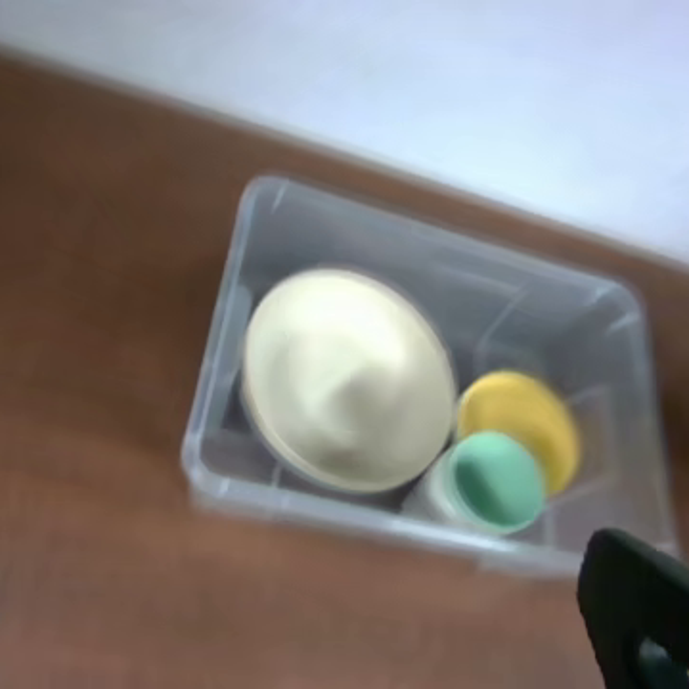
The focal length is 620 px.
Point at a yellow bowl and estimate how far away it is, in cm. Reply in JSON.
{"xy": [511, 404], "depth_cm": 59.6}
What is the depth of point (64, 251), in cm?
60.1
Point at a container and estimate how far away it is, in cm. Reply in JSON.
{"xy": [533, 316], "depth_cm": 64.2}
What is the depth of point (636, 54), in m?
0.612
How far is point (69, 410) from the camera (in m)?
0.534
